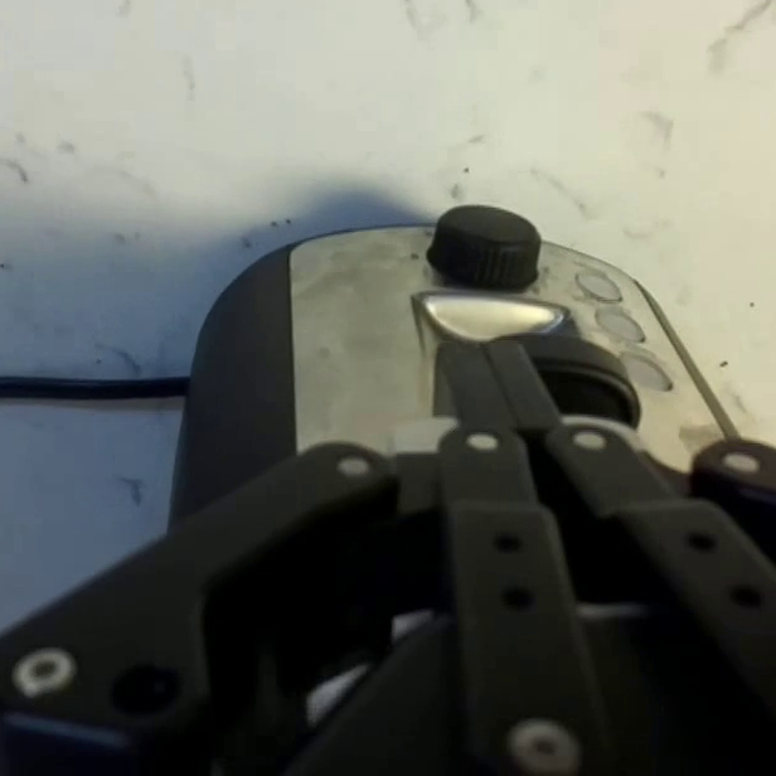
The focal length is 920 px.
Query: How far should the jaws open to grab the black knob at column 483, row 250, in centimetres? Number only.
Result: 2.7
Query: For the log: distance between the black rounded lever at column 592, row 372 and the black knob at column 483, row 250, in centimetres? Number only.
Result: 4.4
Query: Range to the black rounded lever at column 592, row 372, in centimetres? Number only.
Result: 20.0
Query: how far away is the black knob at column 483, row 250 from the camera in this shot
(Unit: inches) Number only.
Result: 8.9
